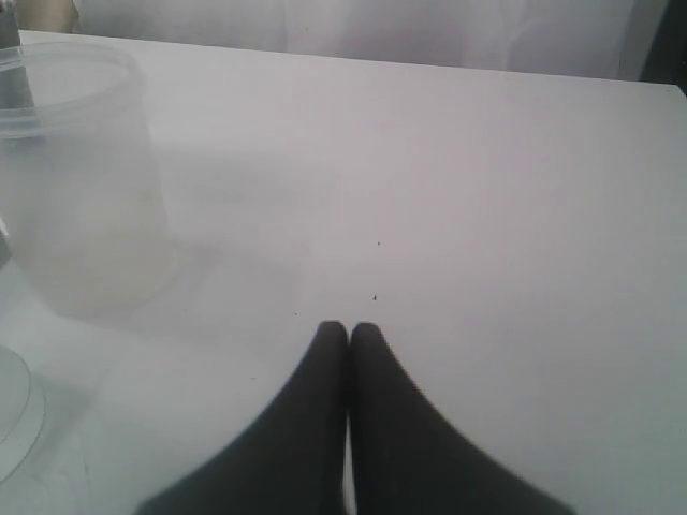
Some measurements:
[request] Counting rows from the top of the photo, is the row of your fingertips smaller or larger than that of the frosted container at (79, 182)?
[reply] Larger.
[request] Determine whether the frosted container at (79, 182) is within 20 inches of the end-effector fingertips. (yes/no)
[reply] Yes.
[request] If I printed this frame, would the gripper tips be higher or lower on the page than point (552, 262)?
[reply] Lower.
